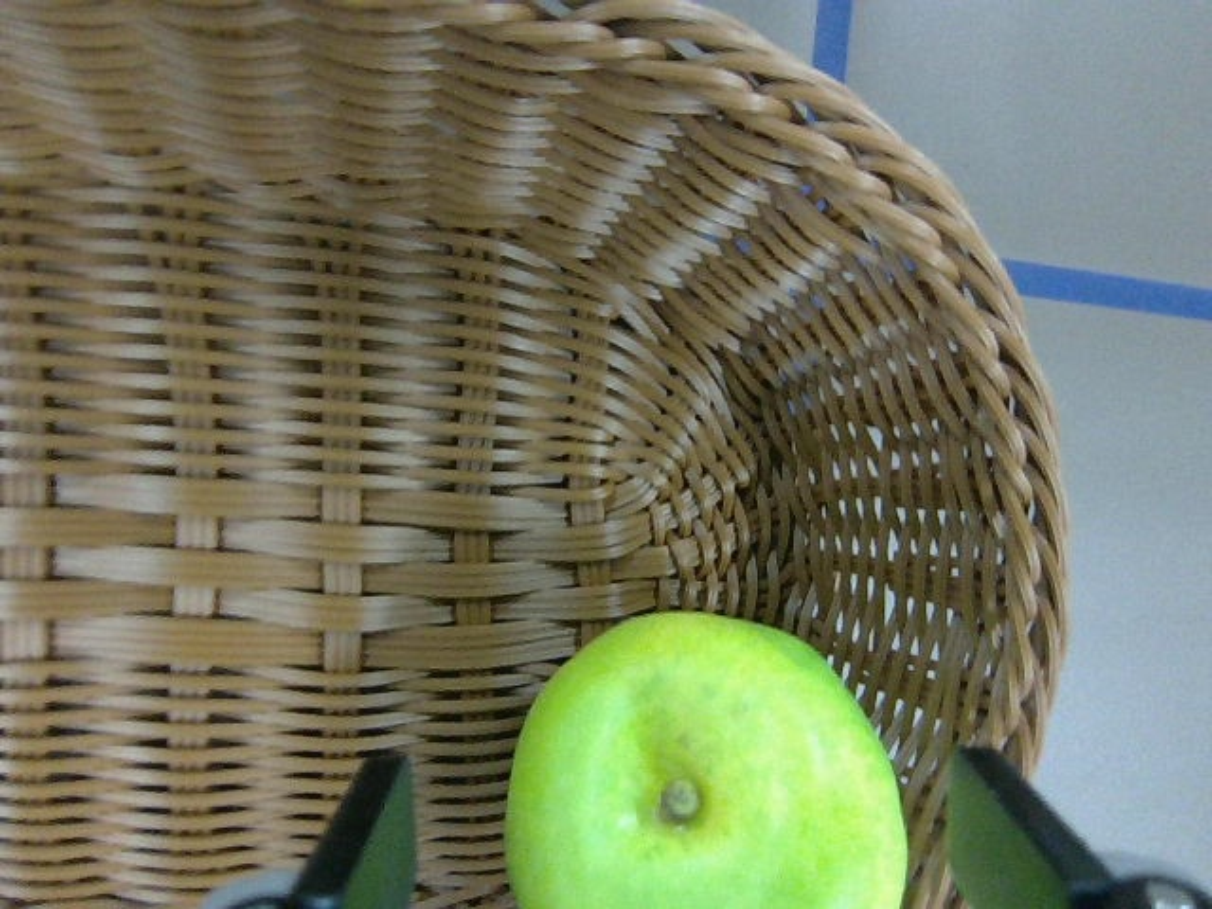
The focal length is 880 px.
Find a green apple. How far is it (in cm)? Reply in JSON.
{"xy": [705, 784], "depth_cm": 17.7}
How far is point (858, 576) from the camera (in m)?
0.228
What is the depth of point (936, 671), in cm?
21.1
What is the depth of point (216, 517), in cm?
20.2
